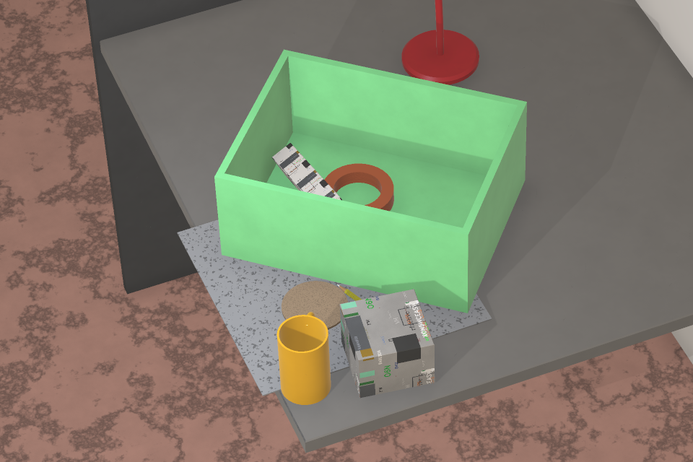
Compute the depth of the box at [387, 343] in camera coordinates. 12.7 ft
Compute the depth of the mug at [304, 359] in camera coordinates. 12.5 ft
Compute the depth of the coaster at [315, 302] in camera coordinates. 13.2 ft
